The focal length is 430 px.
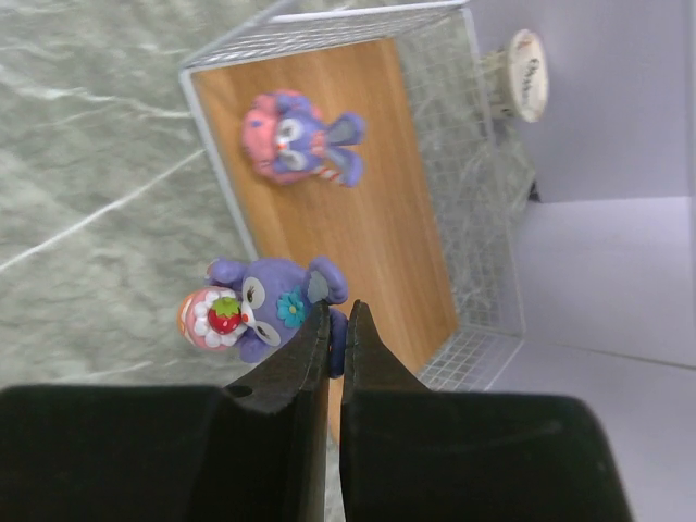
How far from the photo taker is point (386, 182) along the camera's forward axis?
364 mm

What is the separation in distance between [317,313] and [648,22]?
0.460m

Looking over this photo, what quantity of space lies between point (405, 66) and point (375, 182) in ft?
0.389

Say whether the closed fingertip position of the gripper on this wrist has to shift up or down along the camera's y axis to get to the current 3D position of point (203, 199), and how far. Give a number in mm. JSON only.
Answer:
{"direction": "up", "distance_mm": 55}

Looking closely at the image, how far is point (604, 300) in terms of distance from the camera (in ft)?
1.650

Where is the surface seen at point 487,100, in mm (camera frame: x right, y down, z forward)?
(141, -171, 458)

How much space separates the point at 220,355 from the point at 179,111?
152 mm

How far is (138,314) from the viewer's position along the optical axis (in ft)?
0.783

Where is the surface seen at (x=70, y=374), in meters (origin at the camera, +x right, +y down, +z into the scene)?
(-0.147, 0.059, 0.216)

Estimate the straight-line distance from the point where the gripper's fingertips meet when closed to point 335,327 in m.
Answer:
0.033

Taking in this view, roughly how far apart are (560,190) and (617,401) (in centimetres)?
29.7

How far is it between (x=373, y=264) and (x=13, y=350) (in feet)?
0.782

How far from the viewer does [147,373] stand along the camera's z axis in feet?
0.799

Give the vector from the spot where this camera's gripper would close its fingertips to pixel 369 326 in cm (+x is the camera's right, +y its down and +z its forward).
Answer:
(0.9, 0.0, -3.4)

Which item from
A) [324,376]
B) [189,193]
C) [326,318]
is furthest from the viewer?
[189,193]

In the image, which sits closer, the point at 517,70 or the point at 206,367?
the point at 206,367

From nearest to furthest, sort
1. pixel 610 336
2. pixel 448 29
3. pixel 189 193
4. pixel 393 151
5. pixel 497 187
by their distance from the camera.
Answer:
1. pixel 189 193
2. pixel 393 151
3. pixel 448 29
4. pixel 610 336
5. pixel 497 187

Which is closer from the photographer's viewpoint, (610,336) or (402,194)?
(402,194)

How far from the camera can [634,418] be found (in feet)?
1.381

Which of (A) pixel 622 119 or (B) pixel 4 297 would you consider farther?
(A) pixel 622 119

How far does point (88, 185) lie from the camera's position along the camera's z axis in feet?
0.717

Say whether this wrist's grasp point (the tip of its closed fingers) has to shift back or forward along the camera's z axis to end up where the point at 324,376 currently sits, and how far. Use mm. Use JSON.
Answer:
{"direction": "back", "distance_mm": 67}

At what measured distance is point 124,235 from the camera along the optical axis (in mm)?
232

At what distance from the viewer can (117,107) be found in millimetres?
226

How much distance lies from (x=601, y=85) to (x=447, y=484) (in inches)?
21.64

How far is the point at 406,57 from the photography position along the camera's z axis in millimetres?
386

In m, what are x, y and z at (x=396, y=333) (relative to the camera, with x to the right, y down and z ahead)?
(0.035, 0.066, 0.381)
